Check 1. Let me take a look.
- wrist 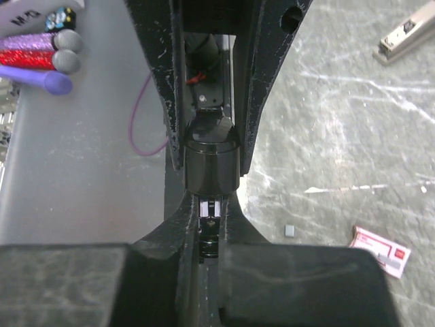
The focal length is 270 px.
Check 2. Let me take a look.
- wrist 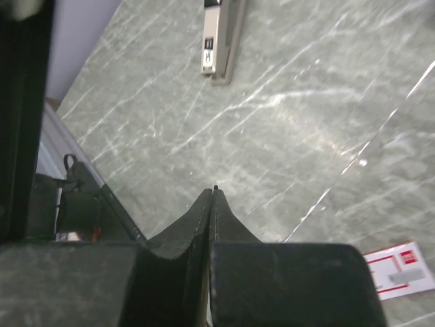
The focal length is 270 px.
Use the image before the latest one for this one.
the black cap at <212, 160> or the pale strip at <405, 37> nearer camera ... black cap
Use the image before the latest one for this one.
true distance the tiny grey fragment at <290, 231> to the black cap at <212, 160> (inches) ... 11.6
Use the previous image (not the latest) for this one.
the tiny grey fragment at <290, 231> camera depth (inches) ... 14.8
